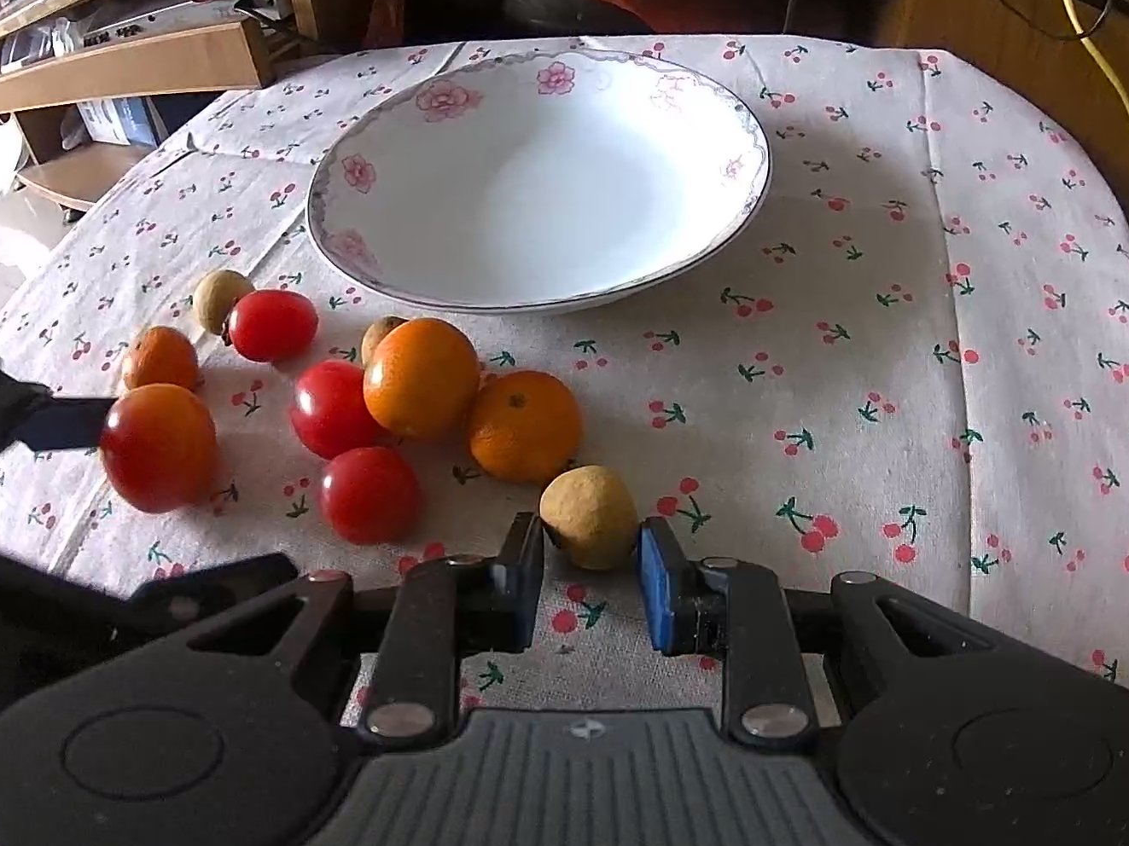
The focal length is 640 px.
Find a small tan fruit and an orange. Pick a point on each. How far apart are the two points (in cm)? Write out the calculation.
Small tan fruit: pixel (589, 514), depth ≈ 13.9 cm
Orange: pixel (525, 425), depth ≈ 17.2 cm
Offset across the image ≈ 2.5 cm
Depth offset = 17.2 − 13.9 = 3.3 cm
Distance = √(offset across the image² + depth offset²) = √(2.5² + 3.3²) = 4.1 cm
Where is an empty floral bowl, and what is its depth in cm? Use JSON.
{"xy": [539, 193], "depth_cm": 26.1}
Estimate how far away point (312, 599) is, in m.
0.08
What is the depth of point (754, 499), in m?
0.18
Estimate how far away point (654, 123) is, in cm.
27.4
